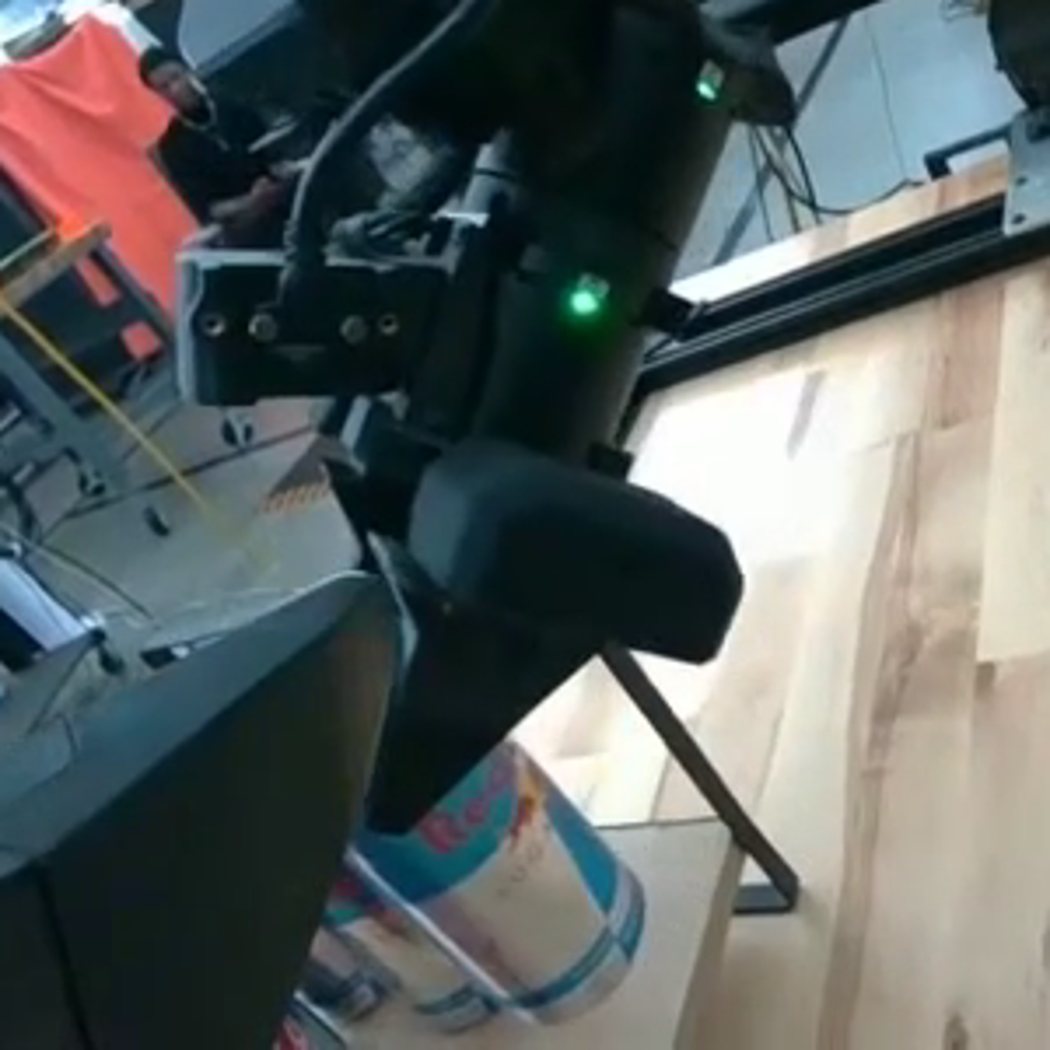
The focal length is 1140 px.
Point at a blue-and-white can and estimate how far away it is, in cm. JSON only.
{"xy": [505, 873], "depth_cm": 29.2}
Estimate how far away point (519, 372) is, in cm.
26.5
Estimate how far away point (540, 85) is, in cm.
25.2
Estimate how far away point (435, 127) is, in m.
0.25
